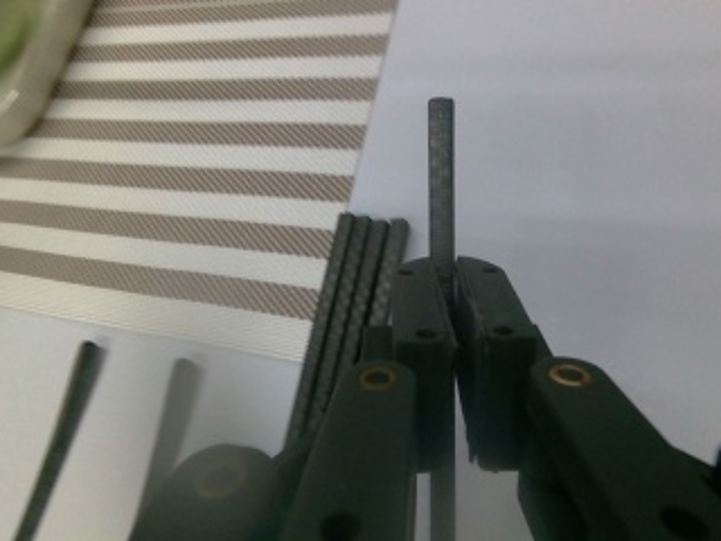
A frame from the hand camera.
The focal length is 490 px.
Depth of the single black chopstick located at <440, 170> from the viewer? [m] A rough figure will do. Reply in plain English.
Answer:
Estimated at 0.11 meters.
For my depth test, please say which of the surface at <50, 98> and the surface at <21, 411> is the farther object. Reply in plain English.
Answer:
The surface at <50, 98>.
Guess how far the surface at <257, 28> is from the lens. [m] A rough figure will do. Reply in plain English.
Answer:
Roughly 0.23 meters from the viewpoint.
distance from camera to the surface at <490, 116>? [m] A rough figure will do. Reply in plain English.
Answer:
Maybe 0.18 meters.
The surface at <257, 28> to the surface at <575, 314>, how far? [m] A rough figure will do. Reply in plain English.
Answer:
0.19 meters
Depth to the surface at <674, 273>, please. [m] A rough figure will do. Reply in plain English.
Answer:
Somewhere near 0.14 meters.
Let me know whether the surface at <575, 314> is farther from the camera than 0.082 meters. Reply YES or NO.
Answer:
YES.
